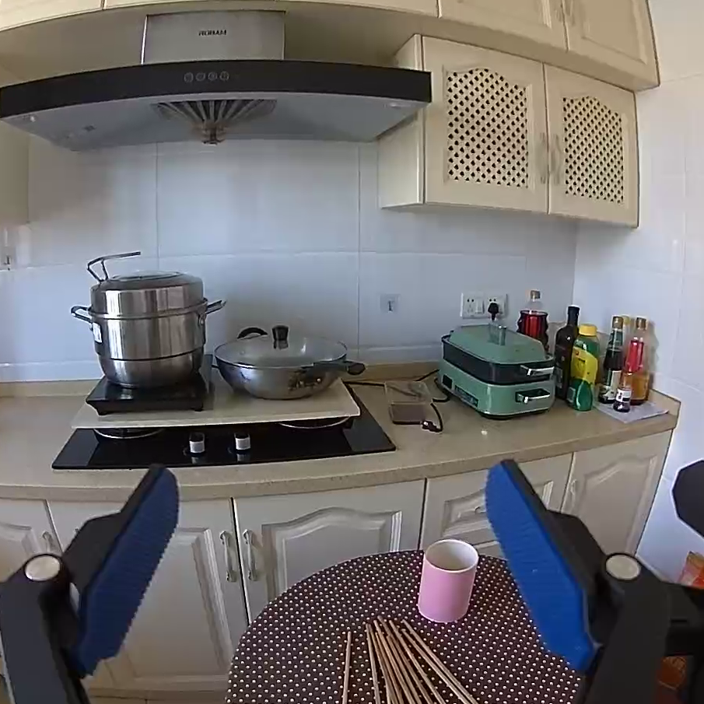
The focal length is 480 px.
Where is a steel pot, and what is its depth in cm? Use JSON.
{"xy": [280, 366], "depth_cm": 104.0}
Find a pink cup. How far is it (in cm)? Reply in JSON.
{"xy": [449, 565], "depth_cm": 65.6}
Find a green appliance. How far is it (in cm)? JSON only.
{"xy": [492, 369], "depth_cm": 112.7}
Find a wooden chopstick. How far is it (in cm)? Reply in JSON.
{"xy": [349, 628], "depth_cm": 61.7}
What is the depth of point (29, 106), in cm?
70.7
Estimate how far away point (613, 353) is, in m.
1.203
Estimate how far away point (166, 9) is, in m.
0.798
